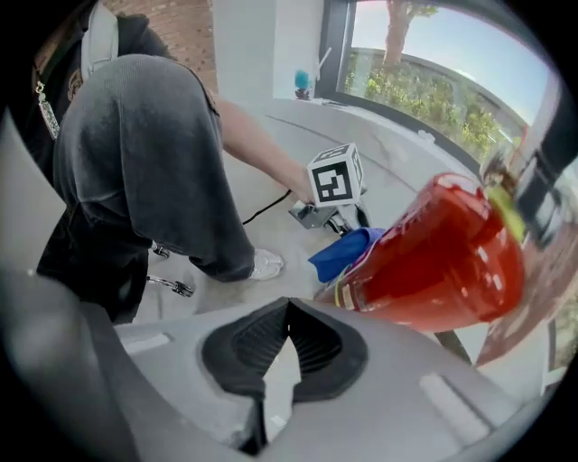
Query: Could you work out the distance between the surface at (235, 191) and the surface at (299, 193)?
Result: 20.2 inches.
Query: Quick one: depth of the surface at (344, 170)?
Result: 6.4 inches.
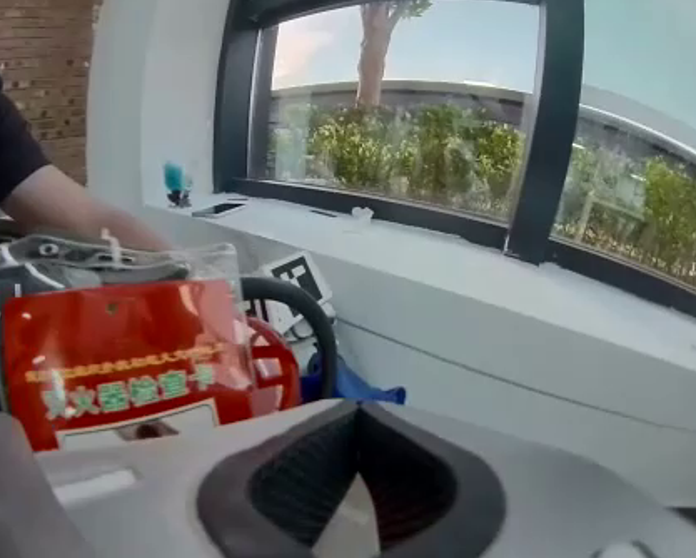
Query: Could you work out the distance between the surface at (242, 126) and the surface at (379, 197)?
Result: 23.1 inches.
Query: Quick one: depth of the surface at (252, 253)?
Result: 16.5 inches.
